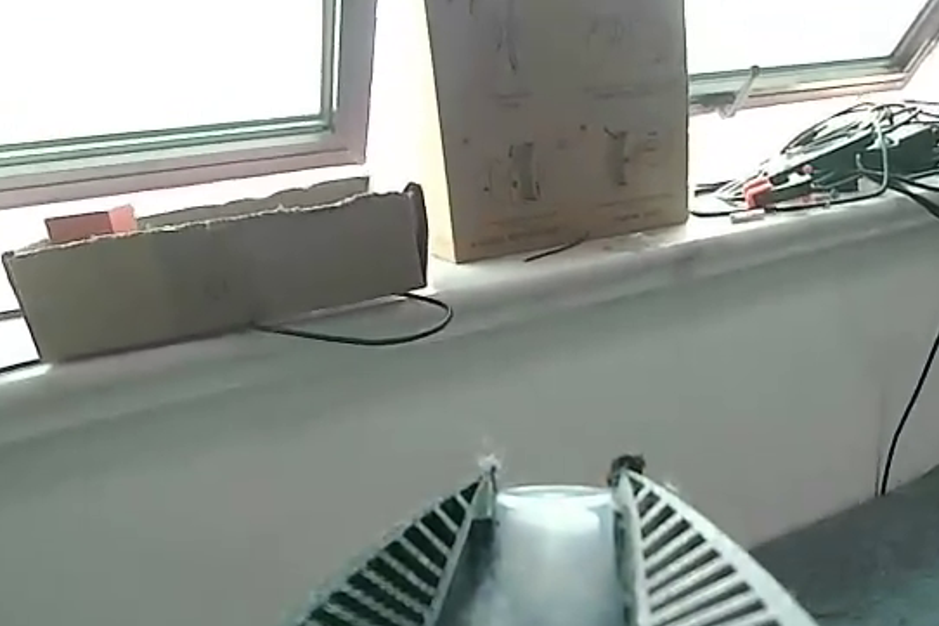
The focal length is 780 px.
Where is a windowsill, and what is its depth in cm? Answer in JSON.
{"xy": [498, 292], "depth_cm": 44.6}
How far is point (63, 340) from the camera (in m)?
0.358
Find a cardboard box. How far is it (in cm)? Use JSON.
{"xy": [236, 266], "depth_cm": 36.4}
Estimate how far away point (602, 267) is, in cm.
47.7
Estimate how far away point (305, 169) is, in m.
0.877
